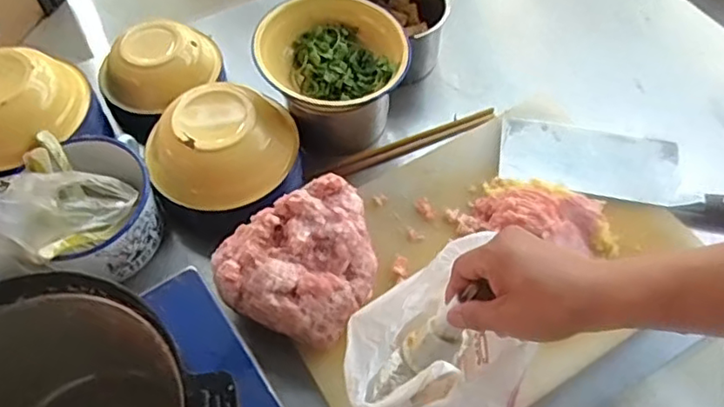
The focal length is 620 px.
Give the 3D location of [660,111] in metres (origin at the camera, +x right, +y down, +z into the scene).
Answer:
(0.405, -0.126, 0.846)

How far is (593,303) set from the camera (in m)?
0.435

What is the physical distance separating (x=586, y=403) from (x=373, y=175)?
14.56 inches

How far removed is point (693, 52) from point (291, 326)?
71.5cm

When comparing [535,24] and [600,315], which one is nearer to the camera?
[600,315]

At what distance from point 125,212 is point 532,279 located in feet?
1.385

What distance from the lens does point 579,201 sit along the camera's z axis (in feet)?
2.442

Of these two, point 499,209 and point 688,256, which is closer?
point 688,256

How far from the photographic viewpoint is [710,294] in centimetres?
41.2

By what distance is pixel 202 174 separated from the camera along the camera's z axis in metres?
0.738

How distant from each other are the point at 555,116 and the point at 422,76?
0.663 feet

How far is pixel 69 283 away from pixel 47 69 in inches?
17.49

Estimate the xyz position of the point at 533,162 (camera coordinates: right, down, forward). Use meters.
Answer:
(0.228, -0.056, 0.825)

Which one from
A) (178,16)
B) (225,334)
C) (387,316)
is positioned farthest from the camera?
(178,16)

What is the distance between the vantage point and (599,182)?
813 millimetres

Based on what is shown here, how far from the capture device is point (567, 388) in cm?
66.8

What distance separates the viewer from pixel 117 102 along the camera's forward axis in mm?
846

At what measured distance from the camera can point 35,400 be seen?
1.828ft

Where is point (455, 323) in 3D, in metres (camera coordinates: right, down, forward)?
(0.076, 0.096, 0.506)

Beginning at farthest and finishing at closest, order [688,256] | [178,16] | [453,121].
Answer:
1. [178,16]
2. [453,121]
3. [688,256]

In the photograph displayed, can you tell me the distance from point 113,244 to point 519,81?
59.8cm

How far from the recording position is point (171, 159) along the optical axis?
2.410 feet

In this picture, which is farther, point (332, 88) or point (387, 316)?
point (332, 88)
